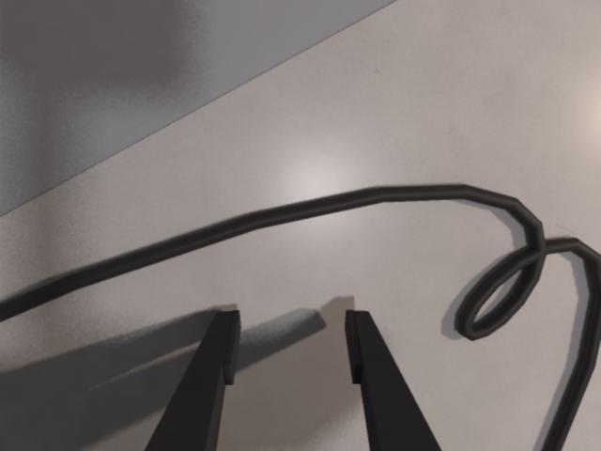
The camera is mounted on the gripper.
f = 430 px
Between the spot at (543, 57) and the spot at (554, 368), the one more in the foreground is the spot at (543, 57).
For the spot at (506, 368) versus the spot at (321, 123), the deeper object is the spot at (506, 368).
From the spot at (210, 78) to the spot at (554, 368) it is 15.8 centimeters.
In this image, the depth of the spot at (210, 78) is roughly 12.0 centimeters.
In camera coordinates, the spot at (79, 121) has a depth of 11.7 centimeters.
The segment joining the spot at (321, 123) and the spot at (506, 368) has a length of 11.2 centimeters.
